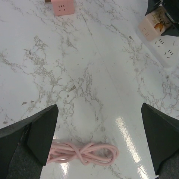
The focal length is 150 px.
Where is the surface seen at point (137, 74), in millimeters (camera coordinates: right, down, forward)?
(140, -44, 417)

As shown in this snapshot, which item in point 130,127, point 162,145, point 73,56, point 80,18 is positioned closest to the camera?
point 162,145

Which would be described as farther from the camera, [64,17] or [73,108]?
[64,17]

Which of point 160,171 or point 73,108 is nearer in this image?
point 160,171

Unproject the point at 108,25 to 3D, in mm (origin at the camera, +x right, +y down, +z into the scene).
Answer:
(58, -198, 448)

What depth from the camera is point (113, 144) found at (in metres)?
0.373

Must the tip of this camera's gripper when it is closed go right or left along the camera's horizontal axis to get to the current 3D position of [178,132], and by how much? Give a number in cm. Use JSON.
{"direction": "right", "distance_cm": 3.8}

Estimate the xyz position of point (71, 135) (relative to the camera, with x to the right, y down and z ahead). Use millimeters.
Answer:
(-46, 117, 374)

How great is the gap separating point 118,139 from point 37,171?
0.302m

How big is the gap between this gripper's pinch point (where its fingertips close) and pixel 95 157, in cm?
23.9

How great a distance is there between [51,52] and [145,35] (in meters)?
0.265

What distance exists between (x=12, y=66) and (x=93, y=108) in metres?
0.245

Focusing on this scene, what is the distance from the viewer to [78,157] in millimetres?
324

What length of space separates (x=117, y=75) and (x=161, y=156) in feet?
1.087

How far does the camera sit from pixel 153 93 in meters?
0.407

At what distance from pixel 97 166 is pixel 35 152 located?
0.304 m

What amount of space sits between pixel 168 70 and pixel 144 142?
0.224 meters

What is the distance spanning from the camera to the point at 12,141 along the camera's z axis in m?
0.077

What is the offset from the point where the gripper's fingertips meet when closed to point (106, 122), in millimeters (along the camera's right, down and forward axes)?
(35, 67, 236)

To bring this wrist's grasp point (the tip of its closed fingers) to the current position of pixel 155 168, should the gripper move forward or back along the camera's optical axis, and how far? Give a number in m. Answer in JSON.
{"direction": "back", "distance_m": 0.041}

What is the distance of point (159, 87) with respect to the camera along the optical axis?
412mm

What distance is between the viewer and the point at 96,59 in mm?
422

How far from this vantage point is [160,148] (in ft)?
0.324

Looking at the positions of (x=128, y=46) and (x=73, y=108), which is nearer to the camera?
(x=73, y=108)

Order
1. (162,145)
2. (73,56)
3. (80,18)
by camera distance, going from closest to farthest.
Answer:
(162,145)
(73,56)
(80,18)

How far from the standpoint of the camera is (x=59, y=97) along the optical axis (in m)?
0.394

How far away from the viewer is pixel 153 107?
12.6 cm
